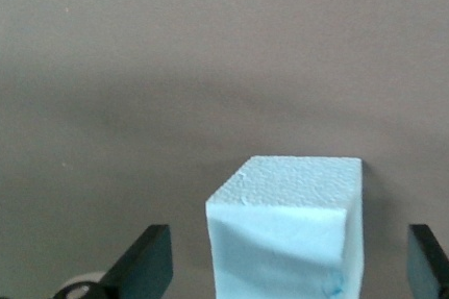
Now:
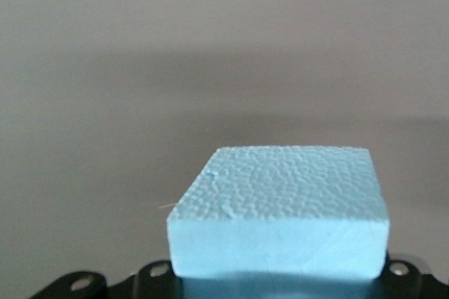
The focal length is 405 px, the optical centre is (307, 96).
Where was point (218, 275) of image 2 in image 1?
moved
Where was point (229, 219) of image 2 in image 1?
moved
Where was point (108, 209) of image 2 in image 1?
[408, 156]
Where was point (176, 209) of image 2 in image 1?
moved
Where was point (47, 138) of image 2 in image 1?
[342, 12]
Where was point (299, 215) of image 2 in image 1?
moved
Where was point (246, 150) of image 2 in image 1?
moved
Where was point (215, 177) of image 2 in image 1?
moved
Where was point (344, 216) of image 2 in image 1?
moved
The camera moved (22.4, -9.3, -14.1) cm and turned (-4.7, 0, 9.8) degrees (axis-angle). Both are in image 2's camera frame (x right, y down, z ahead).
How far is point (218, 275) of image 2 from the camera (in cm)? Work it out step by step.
Match in image 1: it moved, so can't triangulate
Estimated depth ≈ 10.7 cm
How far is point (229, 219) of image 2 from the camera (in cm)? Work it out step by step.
Match in image 1: it moved, so can't triangulate
Estimated depth ≈ 10.5 cm
